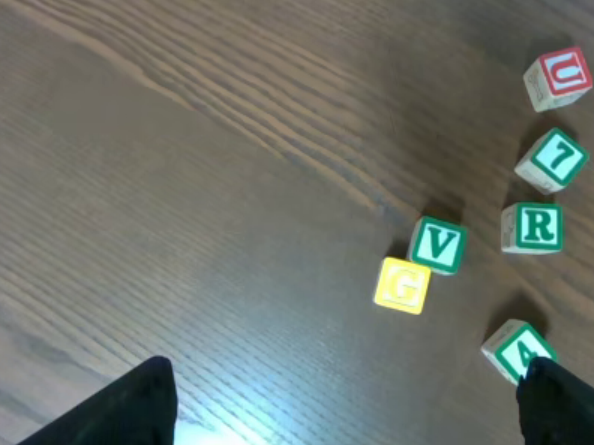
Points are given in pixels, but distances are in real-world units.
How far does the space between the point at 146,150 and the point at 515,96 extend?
0.886 feet

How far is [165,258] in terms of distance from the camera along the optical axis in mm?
350

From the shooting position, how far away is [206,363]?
0.337 meters

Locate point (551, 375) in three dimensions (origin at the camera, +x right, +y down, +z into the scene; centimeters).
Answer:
(4.3, 2.6, 7.9)

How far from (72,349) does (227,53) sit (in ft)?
0.774

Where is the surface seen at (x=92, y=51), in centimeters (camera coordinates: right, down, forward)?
(-15.2, -12.8, 37.7)

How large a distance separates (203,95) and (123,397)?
31.1 cm

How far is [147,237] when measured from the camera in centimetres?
35.3

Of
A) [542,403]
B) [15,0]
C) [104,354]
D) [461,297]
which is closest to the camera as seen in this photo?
[542,403]

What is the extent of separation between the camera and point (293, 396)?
0.328 metres

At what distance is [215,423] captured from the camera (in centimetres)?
33.2

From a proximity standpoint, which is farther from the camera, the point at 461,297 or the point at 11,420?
the point at 11,420

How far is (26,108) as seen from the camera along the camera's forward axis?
376 mm

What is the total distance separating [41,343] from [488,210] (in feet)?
1.055

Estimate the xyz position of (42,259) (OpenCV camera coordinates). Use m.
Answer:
(-0.177, 0.026, 0.359)

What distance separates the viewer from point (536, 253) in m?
0.322

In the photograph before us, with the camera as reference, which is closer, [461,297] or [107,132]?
[461,297]

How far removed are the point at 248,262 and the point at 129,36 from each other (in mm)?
194

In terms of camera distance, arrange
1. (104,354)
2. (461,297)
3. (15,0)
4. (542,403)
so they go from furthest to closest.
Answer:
(15,0)
(104,354)
(461,297)
(542,403)

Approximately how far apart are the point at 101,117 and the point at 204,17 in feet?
0.351

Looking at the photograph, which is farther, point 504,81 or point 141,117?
point 141,117

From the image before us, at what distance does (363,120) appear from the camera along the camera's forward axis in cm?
34.8

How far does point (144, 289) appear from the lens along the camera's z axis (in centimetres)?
34.8
